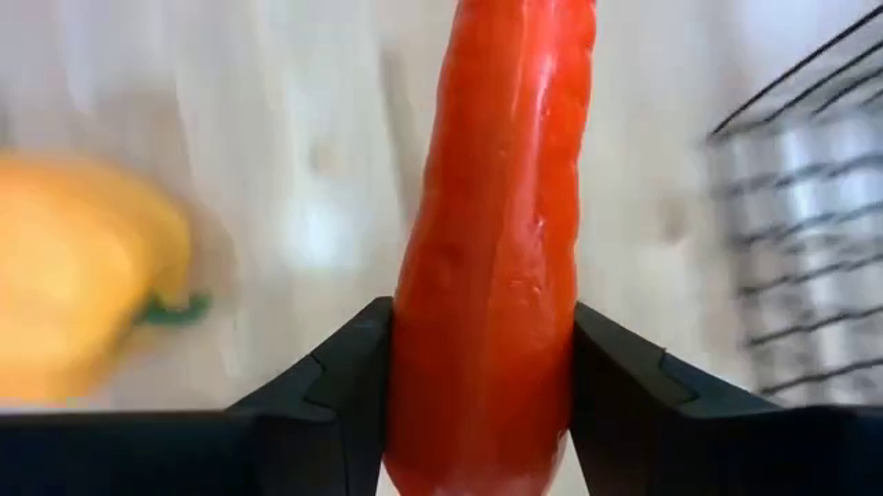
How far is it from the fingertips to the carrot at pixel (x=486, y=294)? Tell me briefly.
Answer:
Around 0.032 m to the carrot.
